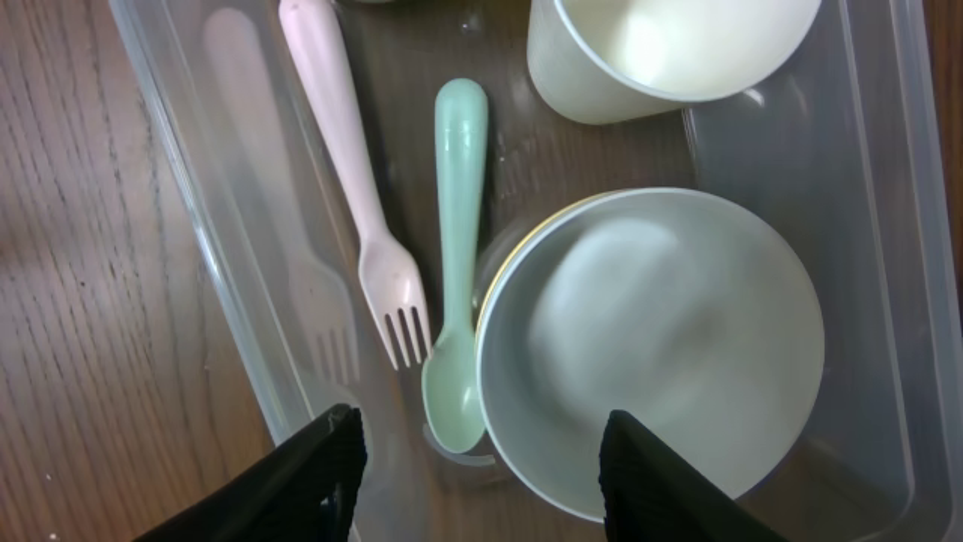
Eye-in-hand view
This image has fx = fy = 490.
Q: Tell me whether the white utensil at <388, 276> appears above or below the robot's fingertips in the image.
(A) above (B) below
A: A
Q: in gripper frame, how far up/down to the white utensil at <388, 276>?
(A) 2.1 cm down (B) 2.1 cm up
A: A
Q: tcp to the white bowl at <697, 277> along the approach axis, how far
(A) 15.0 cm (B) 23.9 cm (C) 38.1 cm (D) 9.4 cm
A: D
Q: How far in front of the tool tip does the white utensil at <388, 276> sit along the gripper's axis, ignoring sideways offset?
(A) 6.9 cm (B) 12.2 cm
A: B
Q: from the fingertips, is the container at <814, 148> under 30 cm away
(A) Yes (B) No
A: A
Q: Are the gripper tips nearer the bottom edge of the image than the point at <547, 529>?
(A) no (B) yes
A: A
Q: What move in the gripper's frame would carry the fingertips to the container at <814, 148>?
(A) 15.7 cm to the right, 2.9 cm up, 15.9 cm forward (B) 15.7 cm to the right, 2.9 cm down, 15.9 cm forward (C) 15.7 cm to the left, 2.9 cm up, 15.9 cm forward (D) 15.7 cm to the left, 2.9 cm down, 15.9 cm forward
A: A
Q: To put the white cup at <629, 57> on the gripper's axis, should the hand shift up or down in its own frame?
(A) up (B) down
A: A
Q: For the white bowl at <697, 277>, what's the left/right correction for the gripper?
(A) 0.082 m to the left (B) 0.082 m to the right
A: B
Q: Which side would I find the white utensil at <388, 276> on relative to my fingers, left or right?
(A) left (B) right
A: A
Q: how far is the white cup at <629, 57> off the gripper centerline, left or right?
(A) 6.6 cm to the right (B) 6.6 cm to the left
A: A
